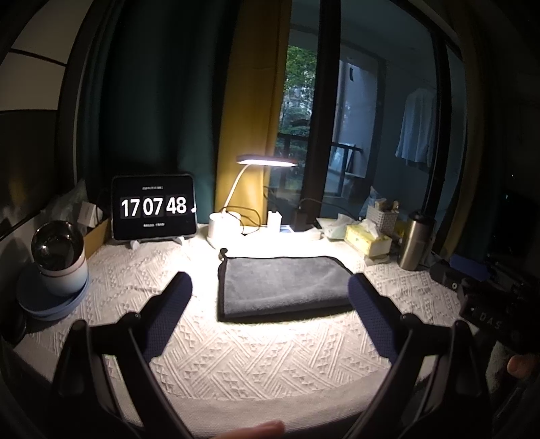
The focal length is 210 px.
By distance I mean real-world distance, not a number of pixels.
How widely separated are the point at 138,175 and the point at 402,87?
8.082ft

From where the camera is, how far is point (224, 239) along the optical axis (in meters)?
0.566

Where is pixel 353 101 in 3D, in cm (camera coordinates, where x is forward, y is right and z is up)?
(231.8, 113.2, 159.7)

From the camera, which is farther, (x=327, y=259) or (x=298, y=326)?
(x=327, y=259)

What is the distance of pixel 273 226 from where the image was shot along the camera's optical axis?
60.8 centimetres

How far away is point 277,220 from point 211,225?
18.7 centimetres

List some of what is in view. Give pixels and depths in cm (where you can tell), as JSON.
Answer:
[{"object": "grey towel", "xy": [285, 284], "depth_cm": 41.9}, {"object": "white textured tablecloth", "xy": [236, 365], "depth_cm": 23.8}, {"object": "lit desk lamp", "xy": [266, 160], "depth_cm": 41.6}, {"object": "tablet clock", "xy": [154, 207], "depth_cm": 51.0}, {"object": "blue plate", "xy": [57, 307]}]

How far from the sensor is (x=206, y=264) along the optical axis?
1.521ft

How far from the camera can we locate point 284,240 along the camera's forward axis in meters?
0.627

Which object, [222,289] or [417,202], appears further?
[417,202]

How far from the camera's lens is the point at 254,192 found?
609mm

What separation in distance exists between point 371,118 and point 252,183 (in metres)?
2.233

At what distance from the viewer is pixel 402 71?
4.732ft

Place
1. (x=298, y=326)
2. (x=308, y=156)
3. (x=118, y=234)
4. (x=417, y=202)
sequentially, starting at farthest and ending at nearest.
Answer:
(x=417, y=202) → (x=308, y=156) → (x=118, y=234) → (x=298, y=326)

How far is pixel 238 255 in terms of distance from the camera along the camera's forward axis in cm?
52.0

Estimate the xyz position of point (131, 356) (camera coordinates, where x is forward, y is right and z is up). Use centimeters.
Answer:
(4.7, -4.7, -4.7)

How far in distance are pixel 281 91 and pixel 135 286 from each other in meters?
0.594

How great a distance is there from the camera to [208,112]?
499mm
